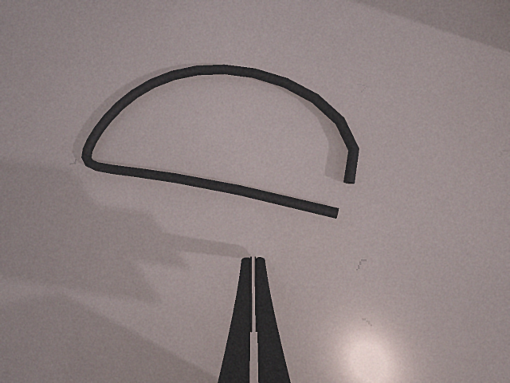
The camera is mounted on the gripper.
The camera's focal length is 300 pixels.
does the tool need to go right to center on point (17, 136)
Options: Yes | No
No
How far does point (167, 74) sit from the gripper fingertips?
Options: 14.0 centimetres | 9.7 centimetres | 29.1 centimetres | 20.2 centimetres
9.7 centimetres
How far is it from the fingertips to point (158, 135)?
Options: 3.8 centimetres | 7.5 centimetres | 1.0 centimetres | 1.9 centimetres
7.5 centimetres
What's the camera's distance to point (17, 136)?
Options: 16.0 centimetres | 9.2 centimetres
16.0 centimetres
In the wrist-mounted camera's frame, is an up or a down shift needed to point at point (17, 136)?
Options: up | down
up
